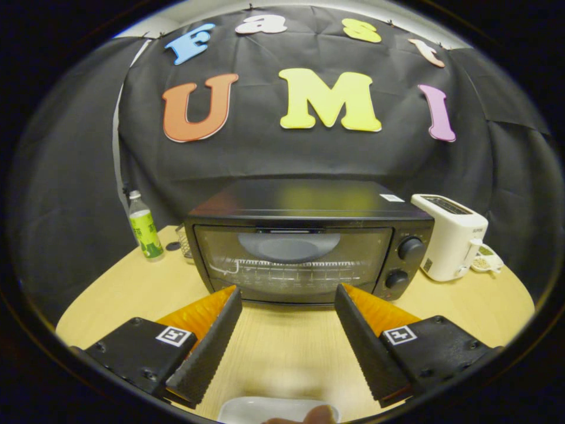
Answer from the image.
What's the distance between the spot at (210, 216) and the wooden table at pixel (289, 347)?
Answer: 9.2 in
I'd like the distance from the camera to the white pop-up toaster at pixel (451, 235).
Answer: 9.6 in
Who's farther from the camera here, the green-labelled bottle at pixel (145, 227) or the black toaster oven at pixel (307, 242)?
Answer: the green-labelled bottle
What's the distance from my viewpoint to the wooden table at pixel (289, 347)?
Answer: 8.1 in
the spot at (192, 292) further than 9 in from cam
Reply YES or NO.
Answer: YES
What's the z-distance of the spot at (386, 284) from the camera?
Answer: 9.0 in
